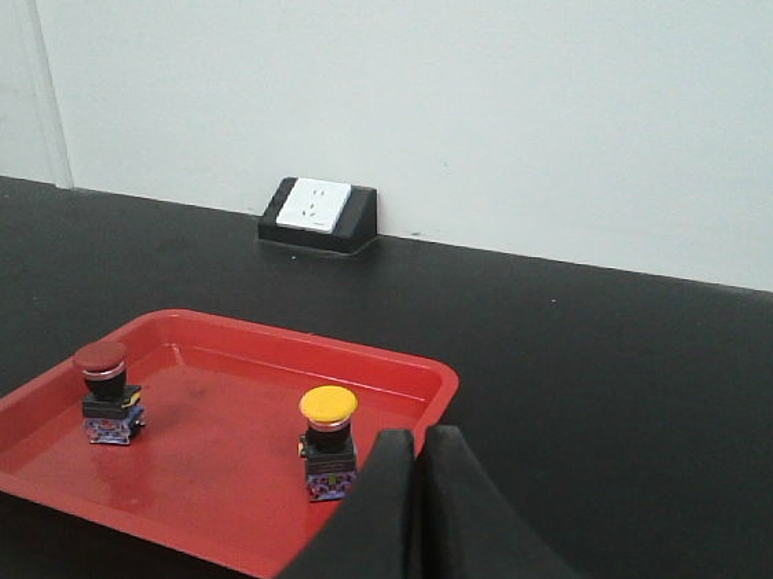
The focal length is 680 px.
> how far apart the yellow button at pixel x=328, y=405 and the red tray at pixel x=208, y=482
~118 millimeters
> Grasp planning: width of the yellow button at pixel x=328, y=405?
~38 millimeters
